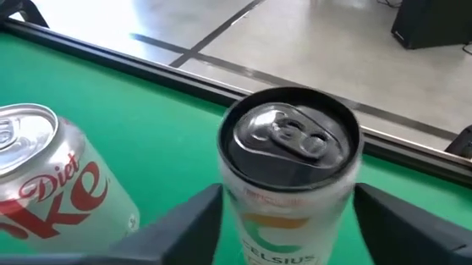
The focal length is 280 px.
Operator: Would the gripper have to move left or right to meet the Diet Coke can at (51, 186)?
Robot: left
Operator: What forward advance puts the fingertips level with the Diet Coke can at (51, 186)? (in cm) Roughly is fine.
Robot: 4
